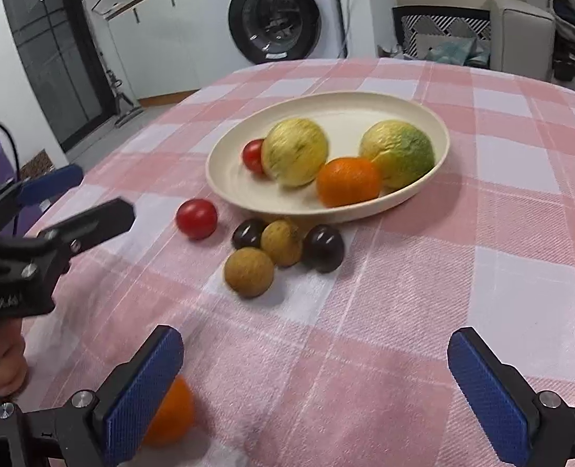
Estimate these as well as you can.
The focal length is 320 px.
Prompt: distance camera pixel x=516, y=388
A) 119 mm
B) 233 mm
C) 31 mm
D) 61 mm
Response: D

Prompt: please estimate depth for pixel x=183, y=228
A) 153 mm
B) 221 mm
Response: B

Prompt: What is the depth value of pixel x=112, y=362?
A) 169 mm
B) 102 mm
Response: A

